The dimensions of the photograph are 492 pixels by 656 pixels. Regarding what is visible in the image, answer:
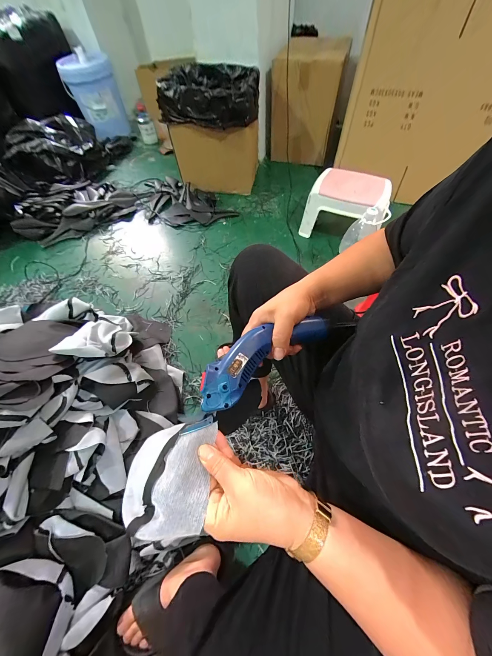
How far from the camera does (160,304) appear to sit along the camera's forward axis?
0.952 metres

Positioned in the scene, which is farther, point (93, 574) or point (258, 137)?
point (258, 137)

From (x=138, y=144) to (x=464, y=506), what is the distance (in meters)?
1.988

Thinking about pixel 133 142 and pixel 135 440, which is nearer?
pixel 135 440

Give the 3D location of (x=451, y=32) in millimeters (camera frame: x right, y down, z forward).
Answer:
(731, -1050, 883)

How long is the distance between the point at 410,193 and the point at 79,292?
1496 millimetres

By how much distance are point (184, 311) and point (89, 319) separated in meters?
0.340

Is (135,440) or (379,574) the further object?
(135,440)

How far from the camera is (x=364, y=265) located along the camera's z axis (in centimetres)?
35.5

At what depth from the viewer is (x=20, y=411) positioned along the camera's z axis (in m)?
0.550

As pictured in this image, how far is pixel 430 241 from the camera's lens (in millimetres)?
246

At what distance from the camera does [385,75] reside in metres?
0.979

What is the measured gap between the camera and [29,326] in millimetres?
743

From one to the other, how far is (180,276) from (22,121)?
1.233 metres

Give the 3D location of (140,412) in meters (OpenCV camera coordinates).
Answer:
(-0.310, 0.247, 0.730)

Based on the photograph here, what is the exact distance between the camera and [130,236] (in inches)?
46.01

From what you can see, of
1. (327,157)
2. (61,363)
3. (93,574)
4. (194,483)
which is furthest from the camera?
(327,157)

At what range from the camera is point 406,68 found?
3.145ft

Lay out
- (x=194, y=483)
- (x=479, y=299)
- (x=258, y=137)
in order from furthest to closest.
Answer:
1. (x=258, y=137)
2. (x=194, y=483)
3. (x=479, y=299)

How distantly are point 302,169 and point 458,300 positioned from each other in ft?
4.535

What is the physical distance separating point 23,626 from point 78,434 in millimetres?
322

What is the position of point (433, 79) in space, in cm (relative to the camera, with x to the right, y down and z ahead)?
(71.8, -95.0, 95.0)

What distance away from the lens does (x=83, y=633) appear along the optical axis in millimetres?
461
